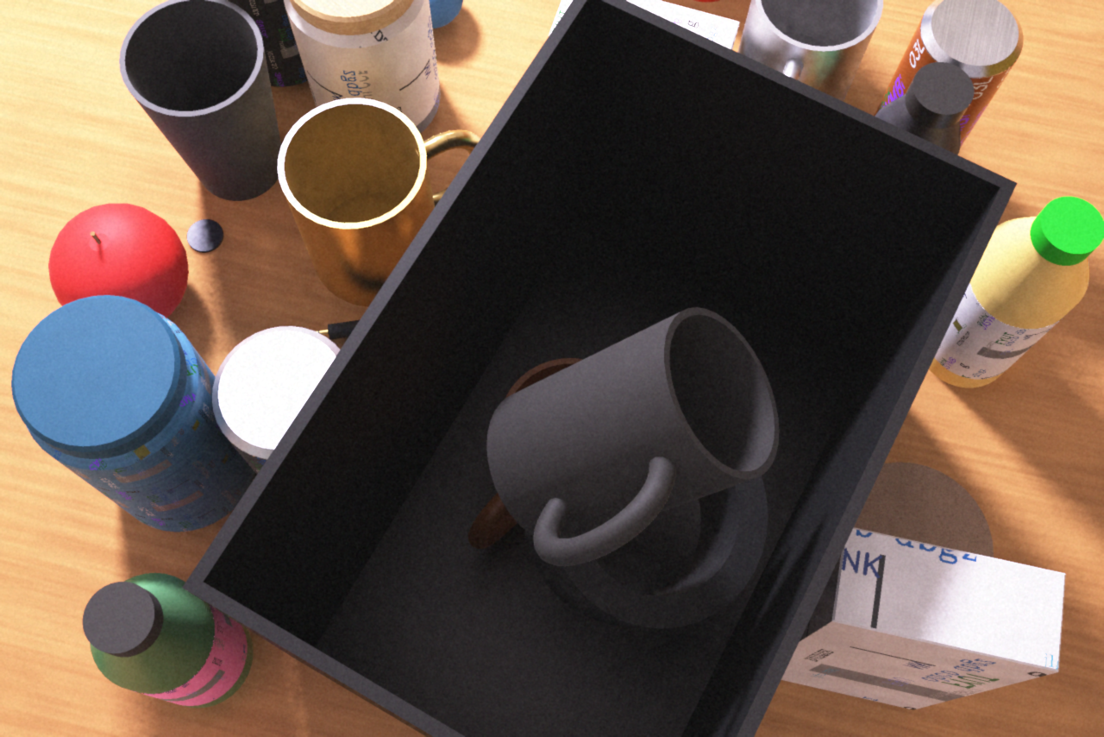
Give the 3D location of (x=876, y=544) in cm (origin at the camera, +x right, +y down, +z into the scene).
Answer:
(12.7, 6.9, 46.8)

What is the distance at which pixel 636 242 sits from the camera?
2.283ft

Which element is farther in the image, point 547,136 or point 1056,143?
point 1056,143

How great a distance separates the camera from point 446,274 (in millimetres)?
520

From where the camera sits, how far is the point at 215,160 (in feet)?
2.193

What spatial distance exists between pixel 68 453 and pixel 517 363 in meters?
0.256

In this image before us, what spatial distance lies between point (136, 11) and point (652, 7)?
1.091 ft

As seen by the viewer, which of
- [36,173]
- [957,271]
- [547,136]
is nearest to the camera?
[957,271]

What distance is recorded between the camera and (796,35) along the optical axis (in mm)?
767

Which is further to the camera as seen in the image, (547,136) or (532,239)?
(532,239)

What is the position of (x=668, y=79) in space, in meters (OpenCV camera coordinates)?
(0.052, -0.130, 0.540)

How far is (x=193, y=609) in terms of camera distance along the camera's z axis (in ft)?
1.768

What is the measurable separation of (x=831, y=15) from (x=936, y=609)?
0.418 meters

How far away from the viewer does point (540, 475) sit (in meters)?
0.466

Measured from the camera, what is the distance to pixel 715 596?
0.535 metres

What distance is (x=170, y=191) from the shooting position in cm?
72.6

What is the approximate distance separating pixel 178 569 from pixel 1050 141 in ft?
1.901
